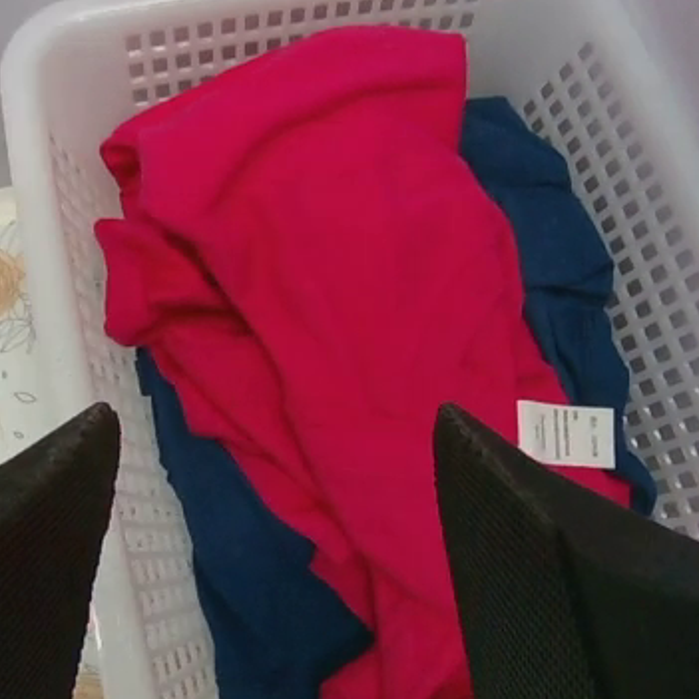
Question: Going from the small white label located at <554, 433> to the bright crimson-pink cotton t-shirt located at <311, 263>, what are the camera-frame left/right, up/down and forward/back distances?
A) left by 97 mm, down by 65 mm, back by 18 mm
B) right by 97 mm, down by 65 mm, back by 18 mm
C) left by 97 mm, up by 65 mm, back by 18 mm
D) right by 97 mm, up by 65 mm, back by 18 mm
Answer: C)

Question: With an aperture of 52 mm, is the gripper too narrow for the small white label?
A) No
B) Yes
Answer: A)

